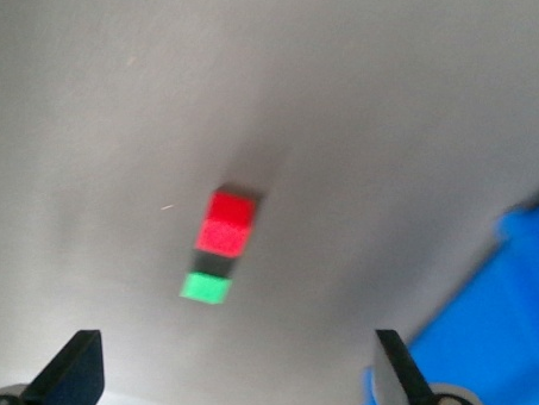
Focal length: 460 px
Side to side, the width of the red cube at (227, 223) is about 3.6 cm.
